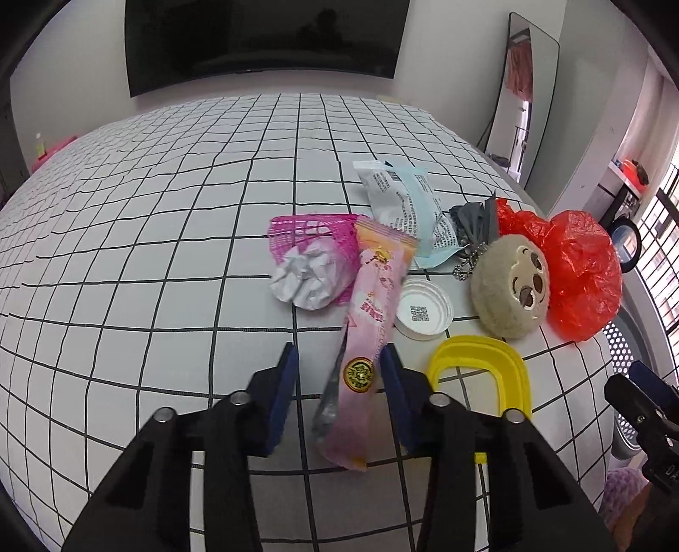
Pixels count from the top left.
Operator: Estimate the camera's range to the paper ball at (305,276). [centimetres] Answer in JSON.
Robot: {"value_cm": 13.9}
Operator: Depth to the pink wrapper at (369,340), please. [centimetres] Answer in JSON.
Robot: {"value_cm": 11.4}
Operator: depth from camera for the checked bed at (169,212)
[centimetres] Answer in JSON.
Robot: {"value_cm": 19.1}
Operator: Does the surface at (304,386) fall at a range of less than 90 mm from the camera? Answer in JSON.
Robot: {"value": false}
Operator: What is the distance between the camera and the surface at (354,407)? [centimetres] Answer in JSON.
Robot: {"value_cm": 10.3}
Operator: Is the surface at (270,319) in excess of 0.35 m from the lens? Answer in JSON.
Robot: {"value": false}
